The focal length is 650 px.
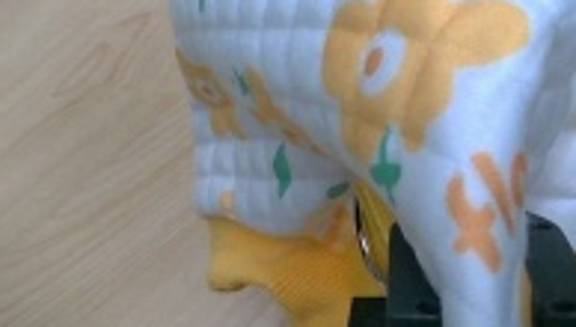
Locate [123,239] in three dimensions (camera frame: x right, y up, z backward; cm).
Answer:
(-7.0, -3.4, -29.8)

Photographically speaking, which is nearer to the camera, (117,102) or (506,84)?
(506,84)

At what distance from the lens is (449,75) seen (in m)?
0.08

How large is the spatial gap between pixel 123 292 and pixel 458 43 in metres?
0.24

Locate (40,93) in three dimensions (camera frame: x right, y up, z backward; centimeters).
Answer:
(-11.5, 3.2, -33.6)

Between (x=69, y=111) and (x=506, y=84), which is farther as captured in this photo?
(x=69, y=111)

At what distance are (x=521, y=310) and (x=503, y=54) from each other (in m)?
0.03

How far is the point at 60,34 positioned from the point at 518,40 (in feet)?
1.01

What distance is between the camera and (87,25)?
13.73 inches

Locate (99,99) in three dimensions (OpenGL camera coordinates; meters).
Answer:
(-0.087, 0.029, -0.330)

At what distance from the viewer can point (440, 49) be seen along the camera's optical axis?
3.20 inches

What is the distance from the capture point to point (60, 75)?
33.9 centimetres

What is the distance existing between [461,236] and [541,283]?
0.045 ft

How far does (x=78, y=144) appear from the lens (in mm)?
321

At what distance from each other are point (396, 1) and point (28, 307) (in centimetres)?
25.1

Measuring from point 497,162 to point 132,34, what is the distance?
0.957 ft

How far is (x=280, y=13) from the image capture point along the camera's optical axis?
110 mm

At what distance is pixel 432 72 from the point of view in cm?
8.1

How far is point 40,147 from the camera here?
12.73 inches

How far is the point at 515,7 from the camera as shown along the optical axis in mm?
80
